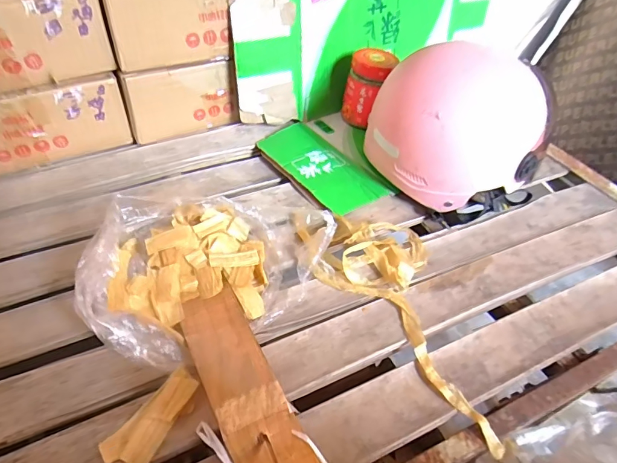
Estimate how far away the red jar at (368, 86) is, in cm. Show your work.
Endpoints: (381, 49), (345, 122)
Real size ≈ 12.7 cm
Size in pixels = √((381 − 345)² + (122 − 49)²) = 81 px
Focal length ≈ 420 px
Distance from the camera = focal length × real size / size in pixels = 420 × 12.7 / 81 = 65.9 cm
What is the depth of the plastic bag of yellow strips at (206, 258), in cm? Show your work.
Endpoints: (74, 280), (280, 280)
Real size ≈ 21.0 cm
Size in pixels = 280 − 74 = 206 px
Distance from the camera = focal length × real size / size in pixels = 420 × 21.0 / 206 = 42.8 cm
